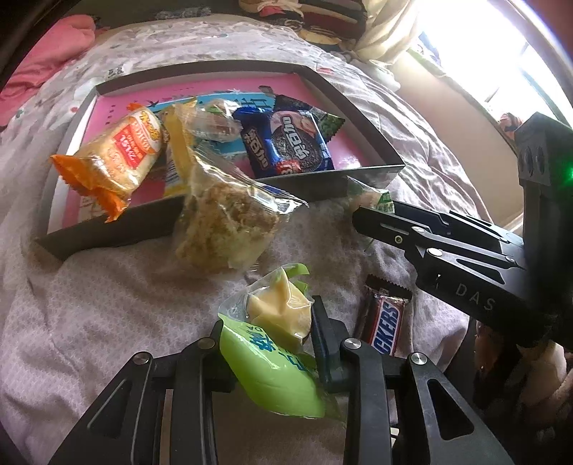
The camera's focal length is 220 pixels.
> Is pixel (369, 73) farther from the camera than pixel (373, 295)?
yes
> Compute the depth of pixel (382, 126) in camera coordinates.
~27.8 cm
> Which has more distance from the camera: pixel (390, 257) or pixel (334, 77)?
pixel (334, 77)
